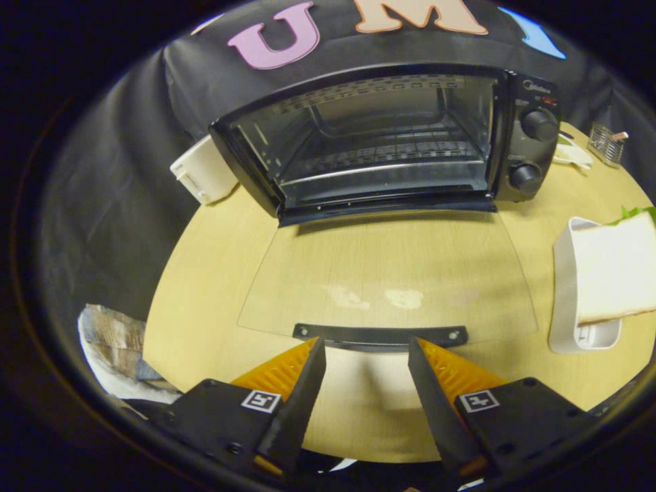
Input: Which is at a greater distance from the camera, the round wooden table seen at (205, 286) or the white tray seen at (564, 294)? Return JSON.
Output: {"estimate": "round wooden table"}
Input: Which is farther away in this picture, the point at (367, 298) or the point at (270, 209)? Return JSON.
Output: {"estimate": "point at (270, 209)"}
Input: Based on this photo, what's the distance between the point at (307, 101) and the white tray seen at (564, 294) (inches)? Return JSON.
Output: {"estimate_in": 12.0}
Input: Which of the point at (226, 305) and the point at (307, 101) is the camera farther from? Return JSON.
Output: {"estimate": "point at (226, 305)"}
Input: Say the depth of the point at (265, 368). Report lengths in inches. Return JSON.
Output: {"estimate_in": 4.0}
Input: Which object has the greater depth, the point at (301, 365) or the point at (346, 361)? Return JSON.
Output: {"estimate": "point at (346, 361)"}
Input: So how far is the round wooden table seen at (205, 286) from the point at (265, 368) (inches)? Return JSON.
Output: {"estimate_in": 11.1}
